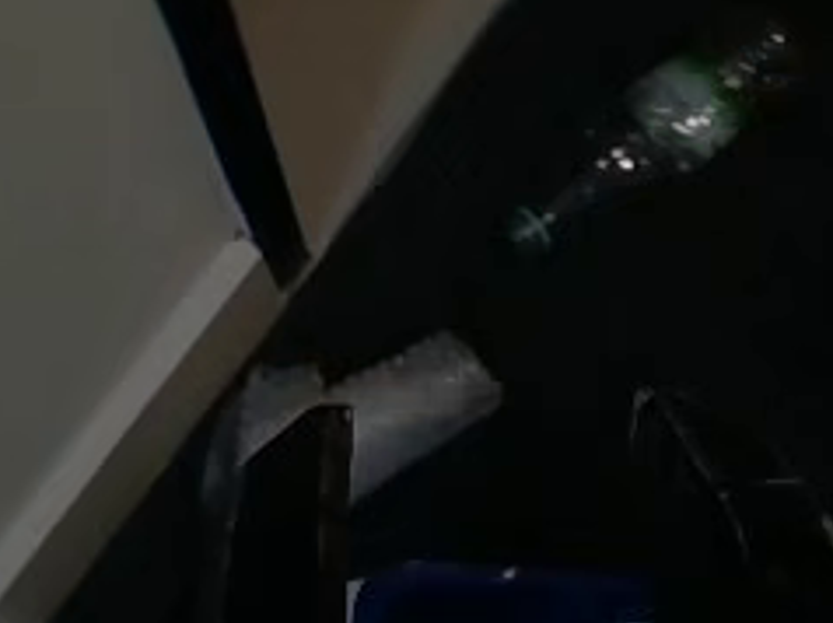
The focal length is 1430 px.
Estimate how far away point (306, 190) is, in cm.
80.1
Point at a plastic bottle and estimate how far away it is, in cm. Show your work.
Pixel: (680, 117)
Opposite edges: (527, 254), (778, 25)
Size in pixels = sqrt((778 - 527)^2 + (254 - 25)^2) = 340 px
Actual size: about 18.3 cm
Depth = focal length * actual size / size in pixels = 1430 * 18.3 / 340 = 77.0 cm
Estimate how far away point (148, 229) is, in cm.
60.4
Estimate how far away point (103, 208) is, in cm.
56.0
